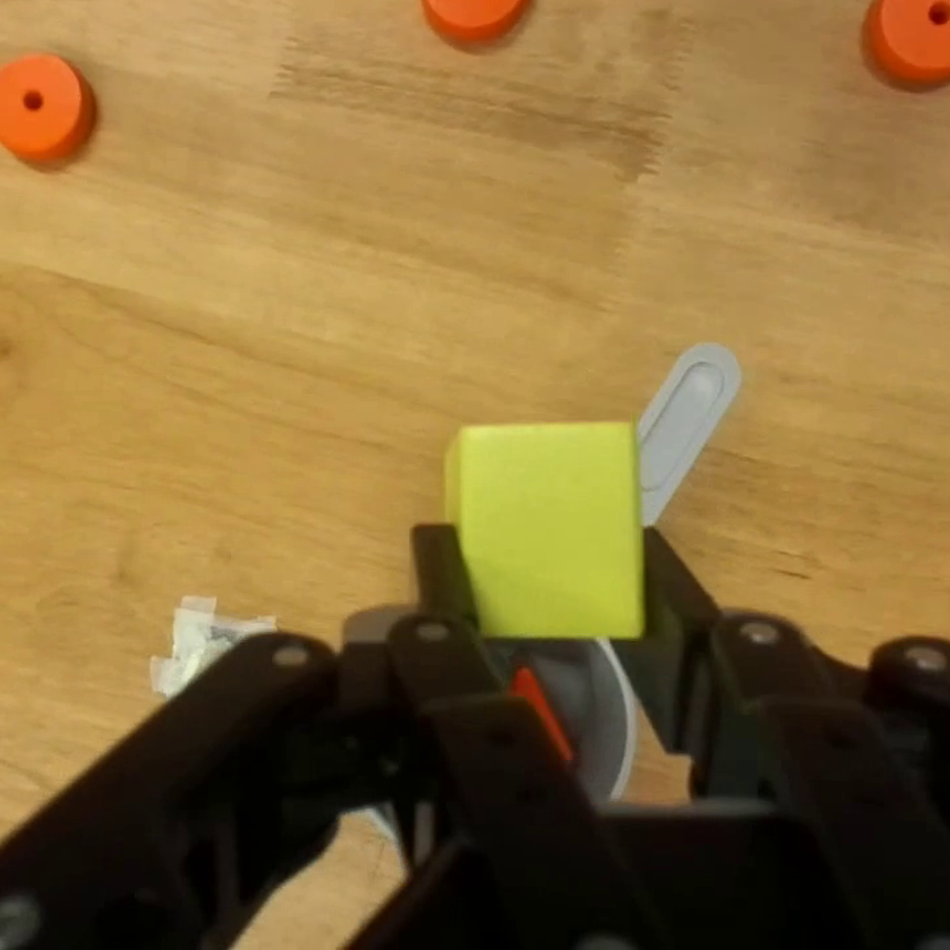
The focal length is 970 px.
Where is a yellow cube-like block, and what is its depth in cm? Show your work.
Position in the image: (541, 479)
Edges: (541, 425), (546, 636)
Size in pixels = √((546 - 541)² + (636 - 425)²) = 211 px
True size ≈ 3.4 cm
Depth = focal length · true size / size in pixels = 970 · 3.4 / 211 = 15.6 cm
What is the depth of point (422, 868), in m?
0.09
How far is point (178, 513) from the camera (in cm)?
34.9
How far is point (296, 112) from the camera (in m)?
0.34
